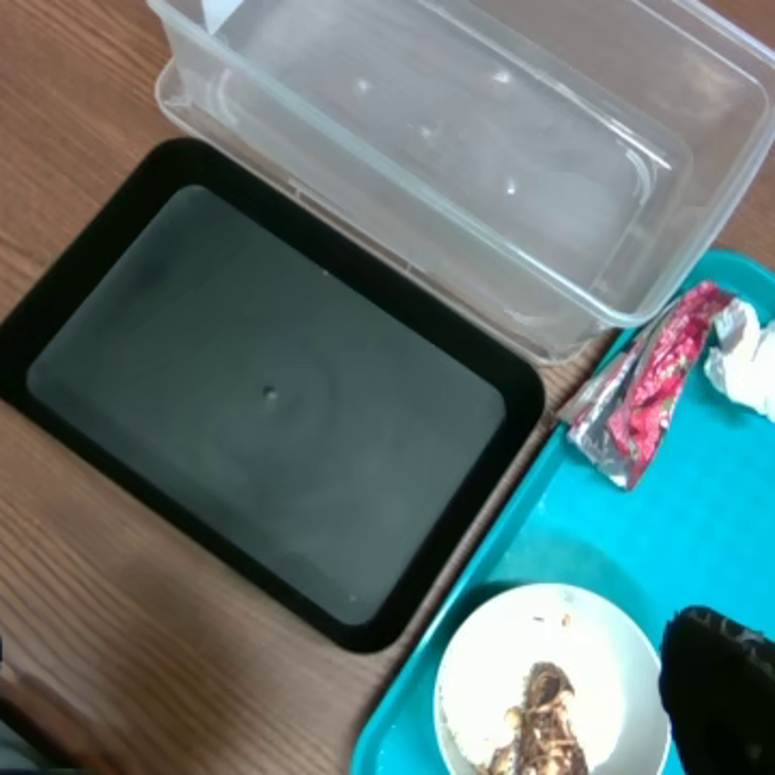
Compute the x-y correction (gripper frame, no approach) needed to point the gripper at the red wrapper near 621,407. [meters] Aligning the claw with the red wrapper near 621,407 in the gripper frame takes 0.17 m to the right and 0.11 m down.
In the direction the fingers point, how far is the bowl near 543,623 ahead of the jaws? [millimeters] Roughly 218 mm.
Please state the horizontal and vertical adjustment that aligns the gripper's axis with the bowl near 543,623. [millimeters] The sideways and vertical offset from the gripper's axis to the bowl near 543,623 is 116 mm to the right and 213 mm down.
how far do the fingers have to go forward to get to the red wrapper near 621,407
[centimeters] About 29 cm.
